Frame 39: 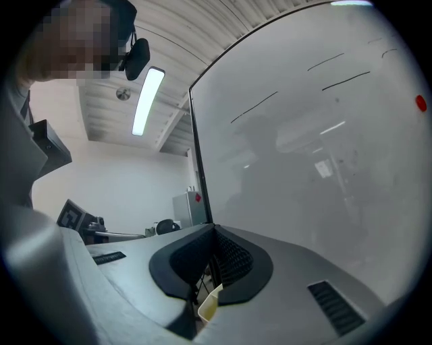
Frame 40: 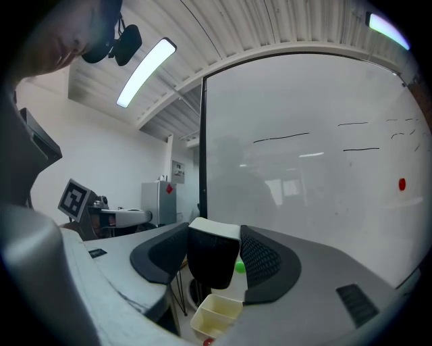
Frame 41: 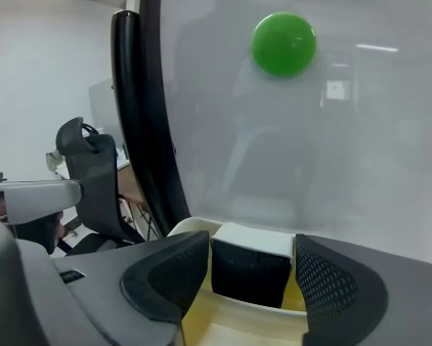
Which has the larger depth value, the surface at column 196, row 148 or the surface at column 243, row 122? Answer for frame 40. The surface at column 196, row 148
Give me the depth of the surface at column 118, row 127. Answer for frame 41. 1.89 m
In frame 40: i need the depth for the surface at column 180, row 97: 1.56 m
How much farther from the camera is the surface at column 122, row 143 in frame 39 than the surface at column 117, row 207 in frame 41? 1.47 m
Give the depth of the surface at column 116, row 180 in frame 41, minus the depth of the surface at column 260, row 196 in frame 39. 0.58 m
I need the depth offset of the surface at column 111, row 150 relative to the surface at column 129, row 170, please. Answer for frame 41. -0.39 m
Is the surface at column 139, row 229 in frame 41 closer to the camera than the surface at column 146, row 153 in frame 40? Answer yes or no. Yes
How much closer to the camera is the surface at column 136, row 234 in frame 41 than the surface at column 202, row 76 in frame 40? 0.32 m
